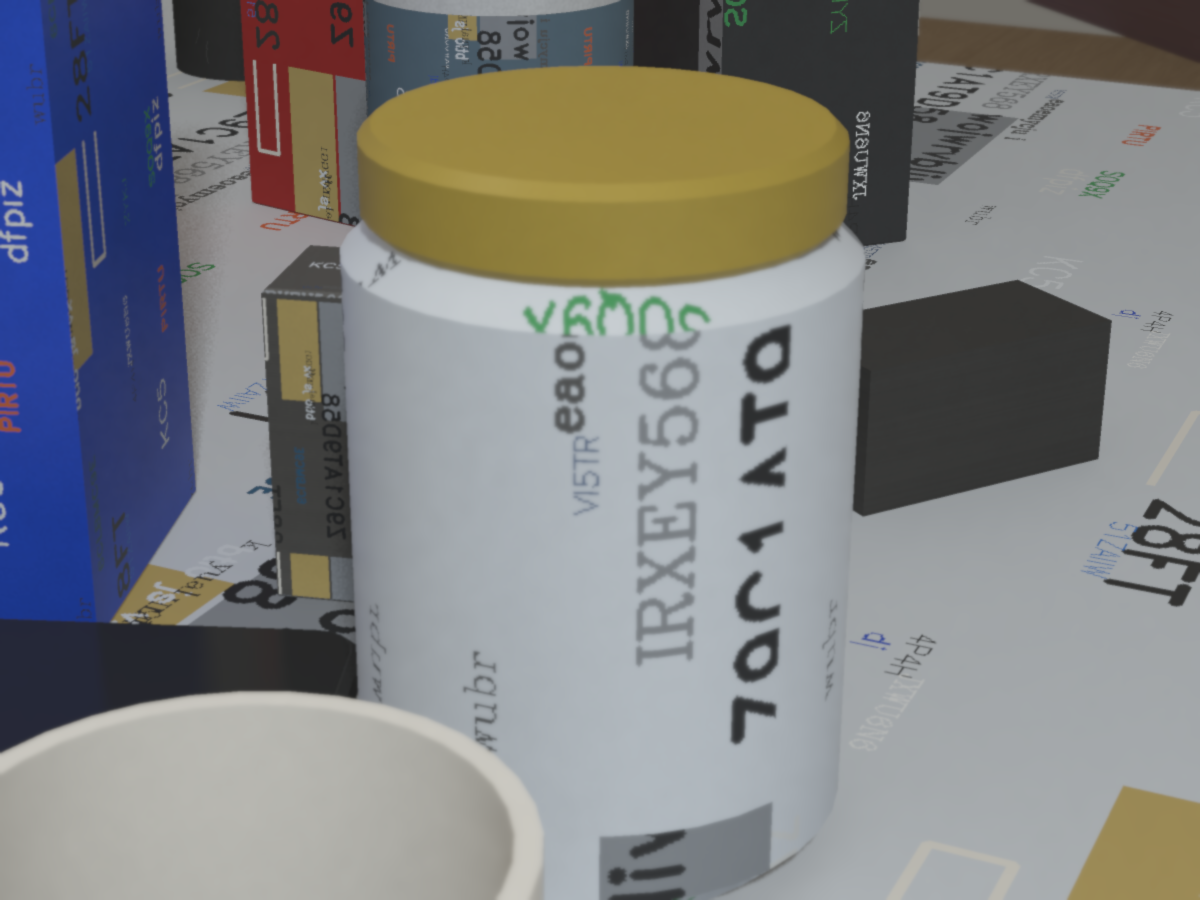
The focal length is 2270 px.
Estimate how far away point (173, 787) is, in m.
0.263
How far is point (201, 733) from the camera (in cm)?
26.1
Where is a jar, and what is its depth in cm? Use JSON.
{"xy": [611, 454], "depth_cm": 31.8}
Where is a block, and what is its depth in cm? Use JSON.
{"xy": [975, 392], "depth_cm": 49.9}
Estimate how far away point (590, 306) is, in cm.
31.3
